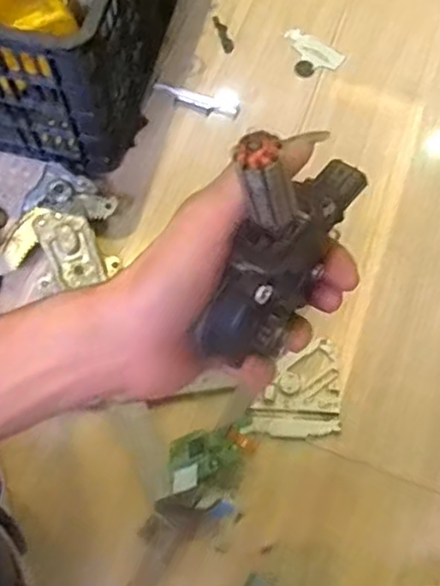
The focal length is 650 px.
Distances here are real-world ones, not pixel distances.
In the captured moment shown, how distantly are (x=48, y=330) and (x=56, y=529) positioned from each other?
0.508m

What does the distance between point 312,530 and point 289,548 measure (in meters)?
0.031

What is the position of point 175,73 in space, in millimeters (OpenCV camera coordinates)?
(-66, -325, 929)

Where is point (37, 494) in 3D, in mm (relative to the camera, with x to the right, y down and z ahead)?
(-204, 220, 760)

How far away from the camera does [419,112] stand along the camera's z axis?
912 millimetres

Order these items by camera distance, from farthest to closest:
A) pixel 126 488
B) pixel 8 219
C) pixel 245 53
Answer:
1. pixel 245 53
2. pixel 8 219
3. pixel 126 488

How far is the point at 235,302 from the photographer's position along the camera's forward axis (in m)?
0.310

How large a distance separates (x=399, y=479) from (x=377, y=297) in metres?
0.219

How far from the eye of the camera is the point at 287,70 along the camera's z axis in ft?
3.053

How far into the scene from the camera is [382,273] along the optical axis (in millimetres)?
857

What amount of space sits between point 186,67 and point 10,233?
352mm

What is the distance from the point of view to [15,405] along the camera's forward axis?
308 mm

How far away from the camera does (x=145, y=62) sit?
89.3 centimetres

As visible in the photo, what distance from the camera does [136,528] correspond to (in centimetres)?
72.8

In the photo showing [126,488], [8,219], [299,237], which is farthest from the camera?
[8,219]

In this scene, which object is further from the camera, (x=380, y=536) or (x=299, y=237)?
(x=380, y=536)

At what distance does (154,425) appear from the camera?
0.761m

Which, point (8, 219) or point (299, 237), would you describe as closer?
point (299, 237)

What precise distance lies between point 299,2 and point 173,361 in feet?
2.675

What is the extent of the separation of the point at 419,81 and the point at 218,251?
0.754m

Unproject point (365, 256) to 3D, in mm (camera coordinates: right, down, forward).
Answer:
(193, -52, 863)

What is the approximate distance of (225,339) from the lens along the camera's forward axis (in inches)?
12.60

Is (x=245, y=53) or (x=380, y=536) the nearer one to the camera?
(x=380, y=536)
